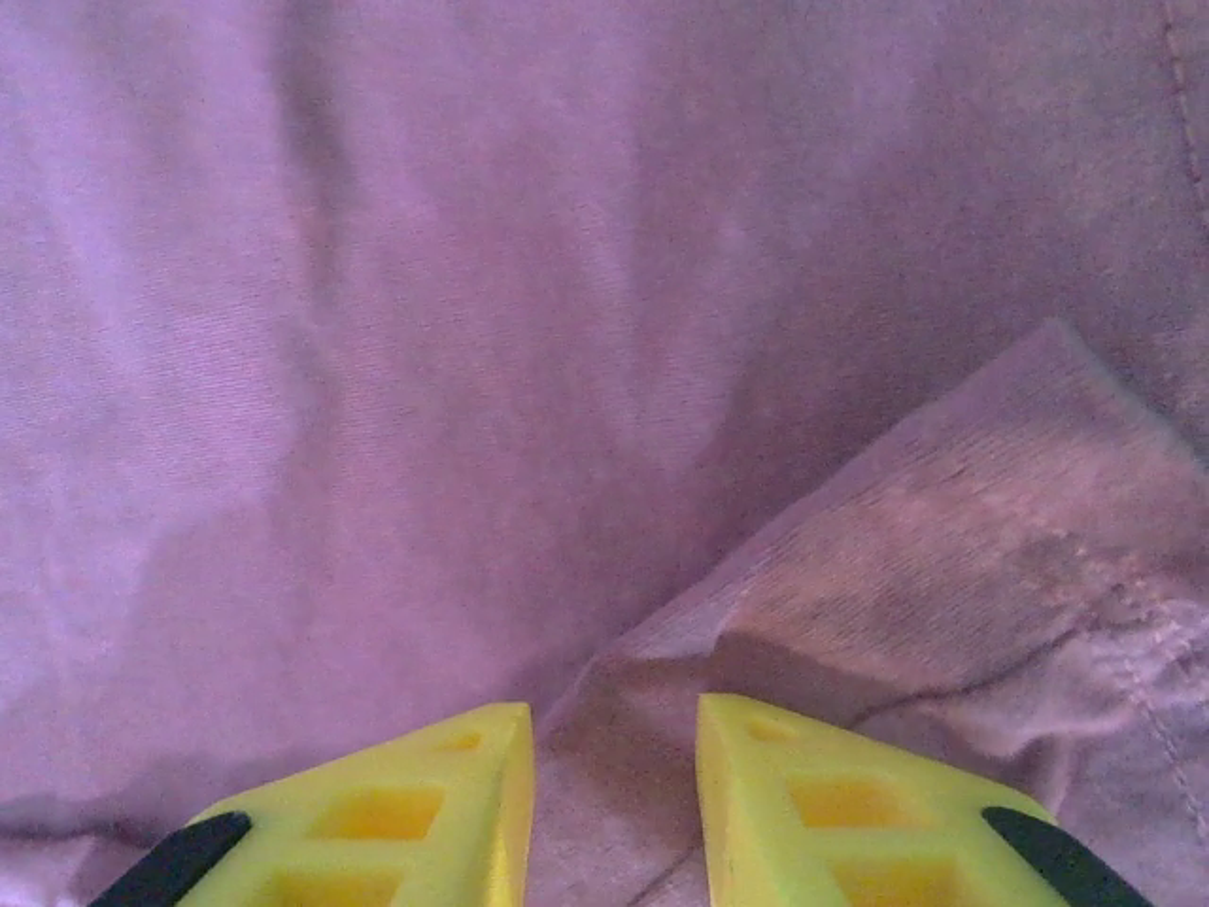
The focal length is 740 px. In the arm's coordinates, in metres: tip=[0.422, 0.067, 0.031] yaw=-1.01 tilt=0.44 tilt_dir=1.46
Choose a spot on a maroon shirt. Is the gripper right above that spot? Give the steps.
Maroon shirt: at (473, 341)
Where the gripper would land: (644, 689)
Gap right in the image ≈ -0.024 m
Gap up in the image ≈ 0.049 m
Image right, in the arm's axes = (cos(yaw), sin(yaw)) = (cos(-1.01), sin(-1.01)) = (0.532, -0.847)
Image up, in the arm's axes = (-sin(yaw), cos(yaw)) = (0.847, 0.532)
Move = gap right · image right + gap up · image up = -0.024 · (0.532, -0.847) + 0.049 · (0.847, 0.532) = (0.029, 0.046) m
Goal = tip + move = (0.422, 0.067) + (0.029, 0.046) = (0.451, 0.113) m
Distance to move = √(0.029² + 0.046²) = 0.054 m
Lined up (within 0.02 m)? 0.054 ≥ 0.02, so no
